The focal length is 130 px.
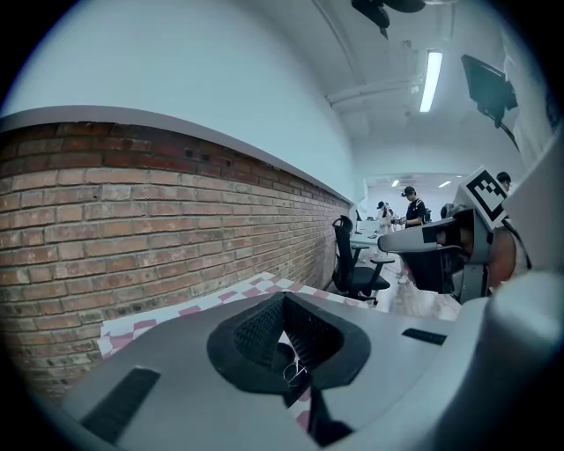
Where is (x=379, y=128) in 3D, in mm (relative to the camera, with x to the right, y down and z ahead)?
(2224, -2264, 2231)

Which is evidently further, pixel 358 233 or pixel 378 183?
pixel 378 183

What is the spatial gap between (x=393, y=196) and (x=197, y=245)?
6.861 metres

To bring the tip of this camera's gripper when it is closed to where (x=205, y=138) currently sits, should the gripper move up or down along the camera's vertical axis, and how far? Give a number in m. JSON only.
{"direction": "up", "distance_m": 0.408}

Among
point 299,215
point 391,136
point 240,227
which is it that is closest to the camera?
point 240,227

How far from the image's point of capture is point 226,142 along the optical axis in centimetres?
48.6

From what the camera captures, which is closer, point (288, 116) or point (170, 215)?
point (170, 215)

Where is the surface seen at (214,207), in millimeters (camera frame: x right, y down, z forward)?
(-304, -86, 556)

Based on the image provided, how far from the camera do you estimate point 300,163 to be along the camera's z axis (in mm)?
862

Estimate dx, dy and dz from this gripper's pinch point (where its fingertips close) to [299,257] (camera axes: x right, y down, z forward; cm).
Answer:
(14.1, 22.4, 104.6)

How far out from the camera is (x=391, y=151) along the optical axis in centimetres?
217.8

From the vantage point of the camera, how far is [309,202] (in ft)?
4.202

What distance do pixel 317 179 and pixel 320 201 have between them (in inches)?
17.60

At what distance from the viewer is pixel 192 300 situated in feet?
1.507

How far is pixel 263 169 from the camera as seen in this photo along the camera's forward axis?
776 millimetres

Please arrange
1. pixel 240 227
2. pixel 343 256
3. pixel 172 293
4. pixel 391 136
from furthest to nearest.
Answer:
pixel 391 136 > pixel 343 256 > pixel 240 227 > pixel 172 293

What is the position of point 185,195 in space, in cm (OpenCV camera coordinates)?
(-38.4, -12.5, 45.3)

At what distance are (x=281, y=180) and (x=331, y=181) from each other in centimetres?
74.6

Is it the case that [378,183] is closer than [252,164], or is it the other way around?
[252,164]

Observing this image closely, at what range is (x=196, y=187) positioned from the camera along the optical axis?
485 mm

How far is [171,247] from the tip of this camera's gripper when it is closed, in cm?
52.8

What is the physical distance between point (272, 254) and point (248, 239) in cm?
23.0

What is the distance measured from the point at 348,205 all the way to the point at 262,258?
8.774 ft

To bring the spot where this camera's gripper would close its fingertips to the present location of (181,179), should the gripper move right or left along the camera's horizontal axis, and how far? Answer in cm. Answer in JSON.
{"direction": "left", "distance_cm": 40.3}

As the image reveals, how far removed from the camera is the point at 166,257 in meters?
0.399

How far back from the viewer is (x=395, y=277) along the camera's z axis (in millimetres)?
1958

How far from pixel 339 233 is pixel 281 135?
3.327 feet
